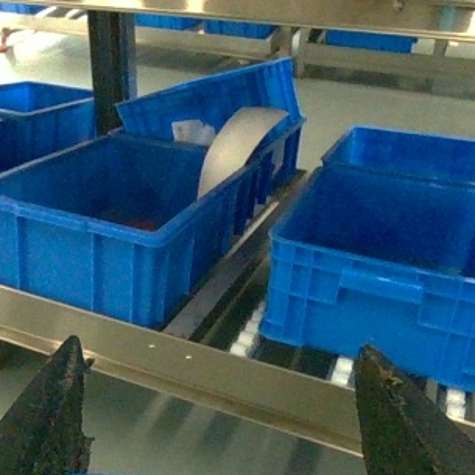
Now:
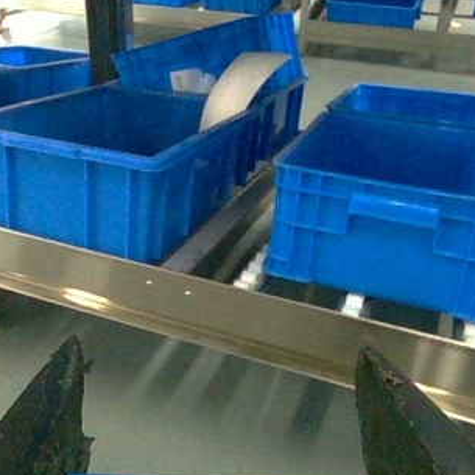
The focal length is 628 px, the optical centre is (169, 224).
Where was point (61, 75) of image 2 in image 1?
[66, 117]
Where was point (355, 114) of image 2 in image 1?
[349, 169]
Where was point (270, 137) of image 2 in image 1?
[268, 178]
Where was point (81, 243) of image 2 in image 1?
[88, 307]
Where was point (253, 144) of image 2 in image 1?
[251, 187]
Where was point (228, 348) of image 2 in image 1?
[224, 407]
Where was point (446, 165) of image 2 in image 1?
[434, 220]
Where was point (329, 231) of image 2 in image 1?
[320, 300]
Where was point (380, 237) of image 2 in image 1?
[368, 308]
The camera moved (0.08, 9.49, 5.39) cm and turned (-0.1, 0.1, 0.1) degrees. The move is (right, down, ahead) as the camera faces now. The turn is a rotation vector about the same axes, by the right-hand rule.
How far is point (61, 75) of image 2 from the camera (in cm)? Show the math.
Match in image 1: (66, 117)
Lens distortion: small
Corrected for the turn = (66, 117) rotated by (0.1, -0.1, -0.1) degrees = (65, 116)
Shift in y = 116 - 75 = 41 px
Pixels from centre = 116 - 224 = -108 px
Depth = (focal length · move down - pixels from centre · move ahead) / shift = (628 · 9.49 - (-108) · 5.39) / 41 = (5959.72 - (-582.12)) / 41 = 6541.84 / 41 = 159.6 cm
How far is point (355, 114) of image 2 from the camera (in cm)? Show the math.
Match in image 1: (349, 169)
Lens distortion: small
Corrected for the turn = (349, 169) rotated by (0.1, -0.1, -0.1) degrees = (348, 168)
Shift in y = 168 - 114 = 54 px
Pixels from centre = 168 - 224 = -56 px
Depth = (focal length · move down - pixels from centre · move ahead) / shift = (628 · 9.49 - (-56) · 5.39) / 54 = (5959.72 - (-301.84)) / 54 = 6261.56 / 54 = 116.0 cm
